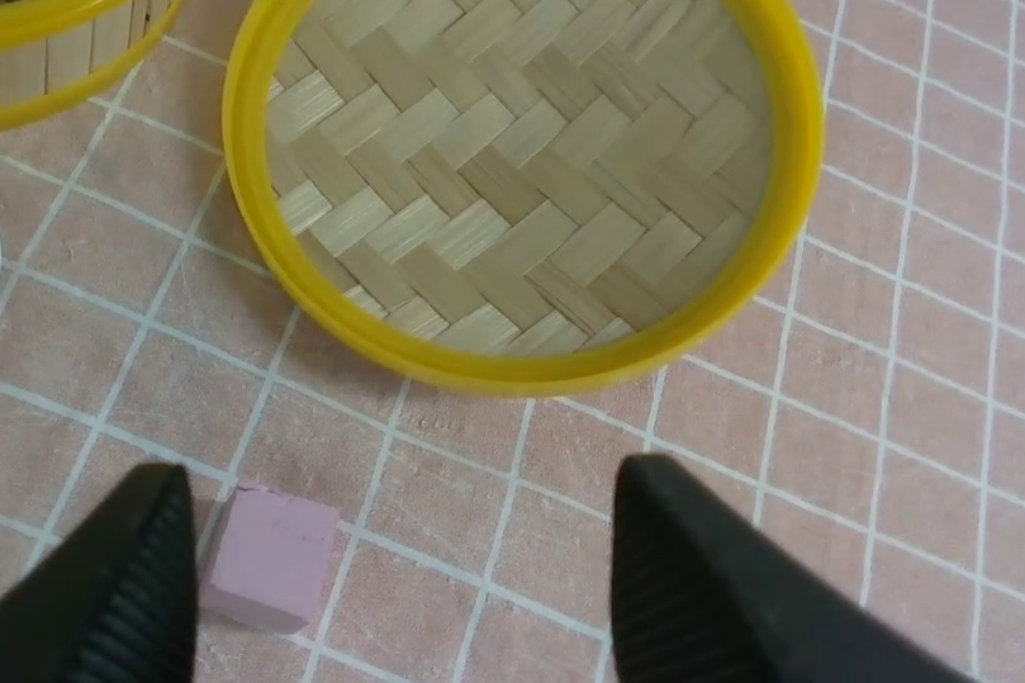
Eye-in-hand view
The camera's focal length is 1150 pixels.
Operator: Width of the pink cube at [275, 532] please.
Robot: 3.7 centimeters.
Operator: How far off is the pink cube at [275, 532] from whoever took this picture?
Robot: 36.0 centimeters.
